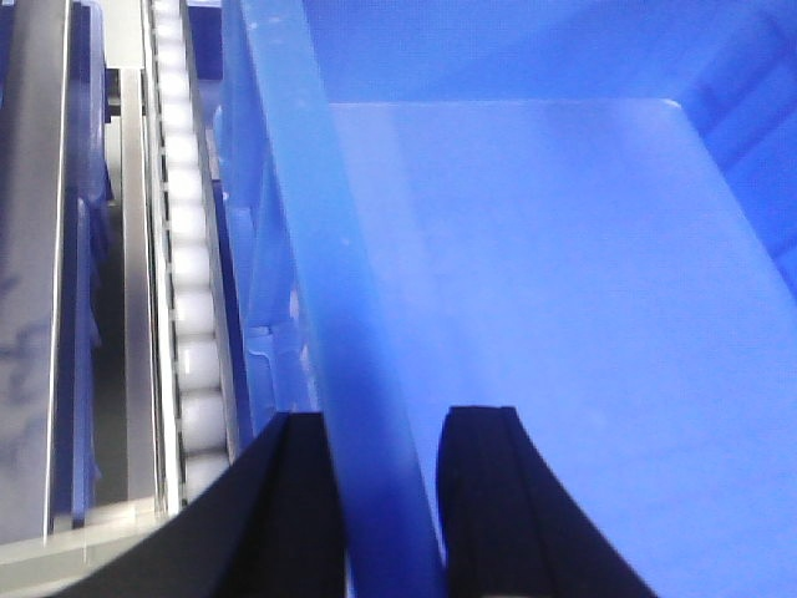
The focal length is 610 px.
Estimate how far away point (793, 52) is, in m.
0.362
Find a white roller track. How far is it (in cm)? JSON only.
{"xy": [206, 457], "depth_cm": 32.0}
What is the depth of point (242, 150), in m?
0.279
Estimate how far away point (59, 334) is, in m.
0.311
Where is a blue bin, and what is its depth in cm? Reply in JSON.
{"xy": [521, 204], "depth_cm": 33.7}
